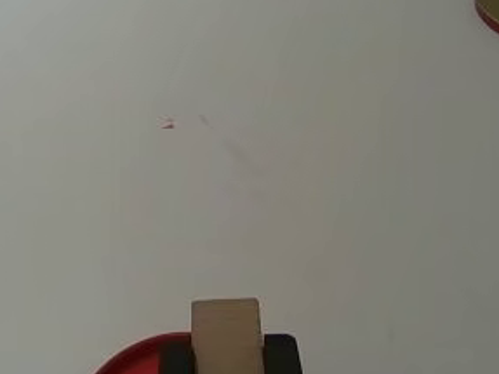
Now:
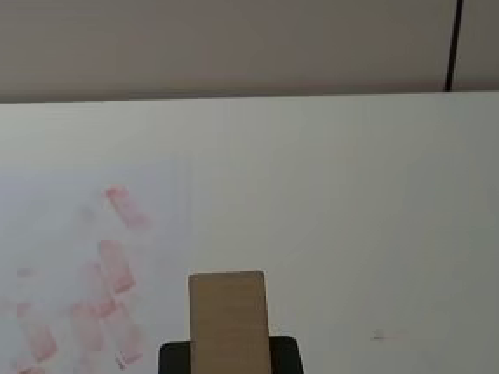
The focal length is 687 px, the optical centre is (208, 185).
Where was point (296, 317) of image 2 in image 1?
[79, 116]
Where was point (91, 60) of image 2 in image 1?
out of view
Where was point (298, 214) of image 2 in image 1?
[88, 11]
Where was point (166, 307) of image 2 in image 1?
out of view
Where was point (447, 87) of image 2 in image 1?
out of view
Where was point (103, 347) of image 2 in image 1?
out of view
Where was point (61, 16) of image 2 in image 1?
out of view
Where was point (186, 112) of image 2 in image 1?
out of view
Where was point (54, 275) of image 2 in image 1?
out of view
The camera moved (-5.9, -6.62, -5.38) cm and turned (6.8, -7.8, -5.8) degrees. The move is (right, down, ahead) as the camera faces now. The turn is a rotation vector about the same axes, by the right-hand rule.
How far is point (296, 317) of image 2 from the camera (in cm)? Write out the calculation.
Match in image 1: (79, 116)
Lens distortion: small
Corrected for the turn = (79, 116) rotated by (-6.8, 7.8, 5.8) degrees = (178, 190)
Shift in y = 190 − 317 = -127 px
Pixels from centre = 190 − 185 = 5 px
Depth = (focal length × move down − pixels from centre × move ahead) / shift = (687 × (-6.62) − 5 × (-5.38)) / (-127) = (-4547.94 − (-26.9)) / (-127) = -4521.04 / (-127) = 35.6 cm
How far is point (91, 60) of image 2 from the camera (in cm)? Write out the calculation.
Match in image 1: out of view, so can't triangulate
Depth by eye ≈ 49.8 cm
